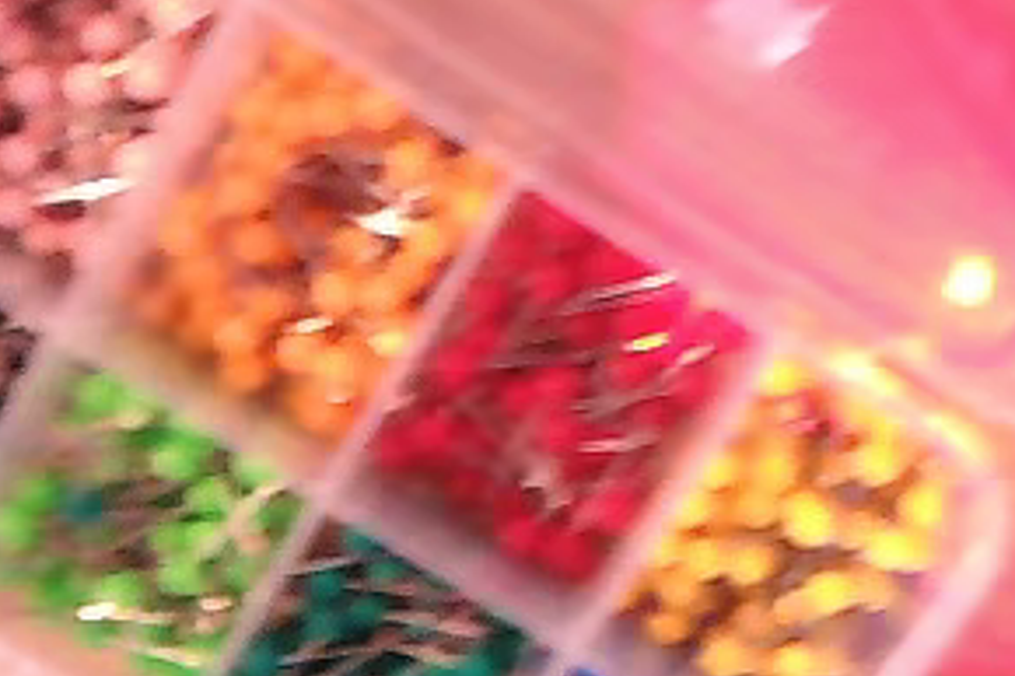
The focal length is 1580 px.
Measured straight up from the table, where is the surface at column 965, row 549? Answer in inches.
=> 0.6 inches
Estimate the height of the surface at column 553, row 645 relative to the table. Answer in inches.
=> 0.7 inches
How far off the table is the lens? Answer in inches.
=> 5.7 inches
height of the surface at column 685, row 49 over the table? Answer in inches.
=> 0.0 inches
